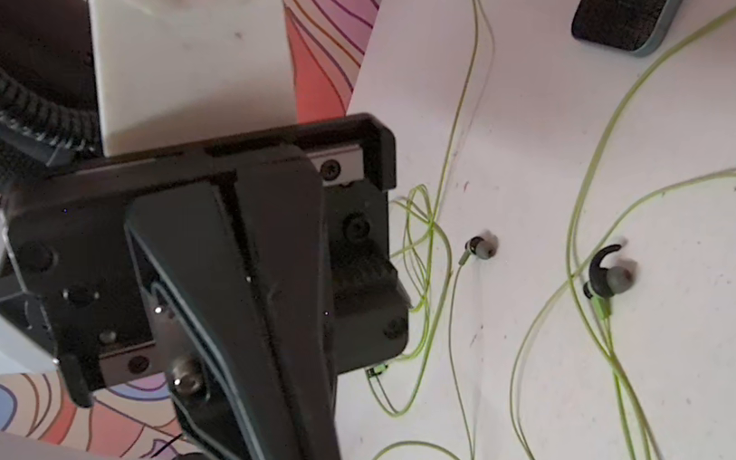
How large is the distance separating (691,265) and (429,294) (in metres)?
0.224

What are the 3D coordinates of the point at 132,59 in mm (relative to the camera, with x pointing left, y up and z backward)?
(54, 36, -144)

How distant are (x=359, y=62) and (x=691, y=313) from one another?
57.9 centimetres

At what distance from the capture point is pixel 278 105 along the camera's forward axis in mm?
166

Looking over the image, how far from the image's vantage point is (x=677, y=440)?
0.846 feet

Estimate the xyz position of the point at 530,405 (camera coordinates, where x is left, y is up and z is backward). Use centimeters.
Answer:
(-9.3, -9.5, -34.3)

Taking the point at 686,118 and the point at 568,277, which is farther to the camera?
the point at 568,277

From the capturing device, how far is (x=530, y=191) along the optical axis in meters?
0.389

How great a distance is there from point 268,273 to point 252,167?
3.0 cm

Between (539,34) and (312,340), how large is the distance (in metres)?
0.354

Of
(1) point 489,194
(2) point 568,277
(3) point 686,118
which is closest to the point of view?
(3) point 686,118

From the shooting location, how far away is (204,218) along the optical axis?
140 mm

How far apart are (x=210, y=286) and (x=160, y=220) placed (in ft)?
0.072

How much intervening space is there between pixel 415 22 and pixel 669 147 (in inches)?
14.50

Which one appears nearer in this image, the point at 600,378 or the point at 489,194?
the point at 600,378

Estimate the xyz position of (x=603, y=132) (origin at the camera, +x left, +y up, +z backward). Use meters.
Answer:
(-0.133, 0.050, -0.343)

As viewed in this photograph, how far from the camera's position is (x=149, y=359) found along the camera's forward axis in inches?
6.93

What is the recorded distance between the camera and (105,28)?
13.7cm

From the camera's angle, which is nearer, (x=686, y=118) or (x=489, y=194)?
(x=686, y=118)

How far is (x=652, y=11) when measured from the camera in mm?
320

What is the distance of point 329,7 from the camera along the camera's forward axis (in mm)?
745

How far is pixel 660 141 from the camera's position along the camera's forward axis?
30.5cm

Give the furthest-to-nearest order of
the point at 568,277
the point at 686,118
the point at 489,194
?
the point at 489,194 > the point at 568,277 > the point at 686,118
